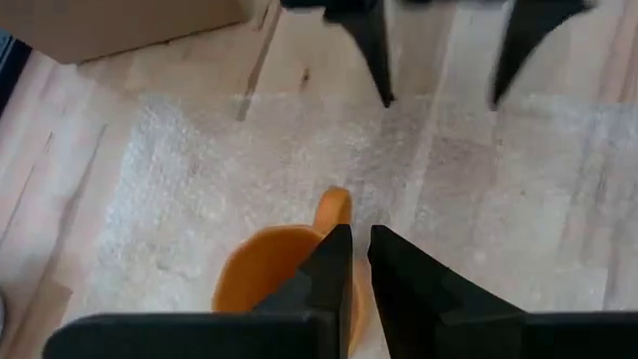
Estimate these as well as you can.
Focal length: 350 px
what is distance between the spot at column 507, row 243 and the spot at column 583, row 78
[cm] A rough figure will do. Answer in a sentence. They're about 14 centimetres apart.
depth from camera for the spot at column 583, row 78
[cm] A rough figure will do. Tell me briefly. 26 centimetres or so.
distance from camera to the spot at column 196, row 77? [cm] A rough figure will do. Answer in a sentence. It's 37 centimetres away.
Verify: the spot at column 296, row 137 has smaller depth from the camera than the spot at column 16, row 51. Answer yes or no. Yes
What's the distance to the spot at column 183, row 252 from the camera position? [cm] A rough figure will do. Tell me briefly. Depth: 33 centimetres.
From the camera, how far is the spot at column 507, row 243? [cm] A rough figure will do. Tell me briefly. Depth: 25 centimetres.
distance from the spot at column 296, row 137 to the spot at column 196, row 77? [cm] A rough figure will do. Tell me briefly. Approximately 14 centimetres.
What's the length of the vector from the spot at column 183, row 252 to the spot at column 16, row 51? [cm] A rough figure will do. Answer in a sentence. It comes to 38 centimetres.
